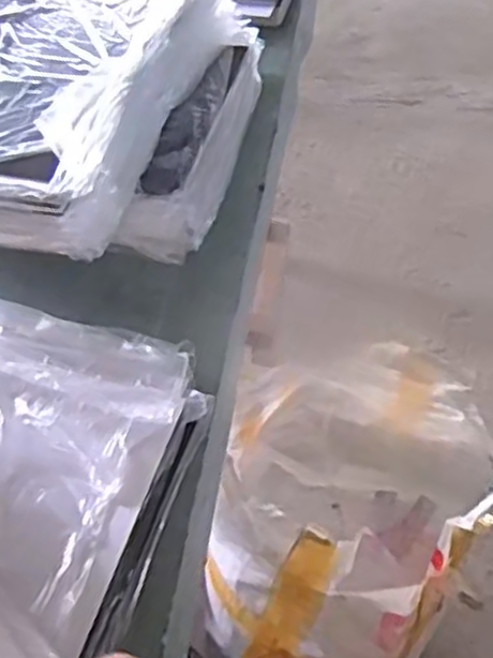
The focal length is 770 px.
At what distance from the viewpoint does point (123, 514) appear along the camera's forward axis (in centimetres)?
55.4

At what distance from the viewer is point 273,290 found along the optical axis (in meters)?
1.665

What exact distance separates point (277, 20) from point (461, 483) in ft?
2.071

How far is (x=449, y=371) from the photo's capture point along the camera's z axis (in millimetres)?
1081

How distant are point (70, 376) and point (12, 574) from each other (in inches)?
6.18

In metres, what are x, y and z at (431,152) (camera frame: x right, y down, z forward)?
(0.520, -0.503, 2.161)

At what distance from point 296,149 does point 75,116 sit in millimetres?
1538

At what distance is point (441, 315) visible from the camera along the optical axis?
178.8cm

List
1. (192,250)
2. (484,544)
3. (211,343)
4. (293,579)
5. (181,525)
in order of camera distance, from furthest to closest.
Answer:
1. (484,544)
2. (293,579)
3. (192,250)
4. (211,343)
5. (181,525)

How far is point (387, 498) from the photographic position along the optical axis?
101.9 centimetres

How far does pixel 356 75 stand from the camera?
236.0 centimetres

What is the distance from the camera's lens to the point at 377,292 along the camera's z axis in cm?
180.4

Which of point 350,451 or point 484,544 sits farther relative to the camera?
point 484,544

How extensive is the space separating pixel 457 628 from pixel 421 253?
0.869m

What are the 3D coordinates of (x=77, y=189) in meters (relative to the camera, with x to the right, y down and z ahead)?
(-0.138, -0.114, 0.607)

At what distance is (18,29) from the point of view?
0.774 metres

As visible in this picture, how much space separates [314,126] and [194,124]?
1.504m

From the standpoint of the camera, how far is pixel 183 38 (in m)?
0.765

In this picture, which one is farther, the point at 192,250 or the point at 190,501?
the point at 192,250

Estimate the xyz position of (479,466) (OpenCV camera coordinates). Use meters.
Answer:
(0.284, 0.162, 1.010)

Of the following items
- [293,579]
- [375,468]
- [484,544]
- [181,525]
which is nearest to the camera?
[181,525]

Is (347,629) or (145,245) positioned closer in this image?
(145,245)

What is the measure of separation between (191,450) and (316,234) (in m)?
1.373
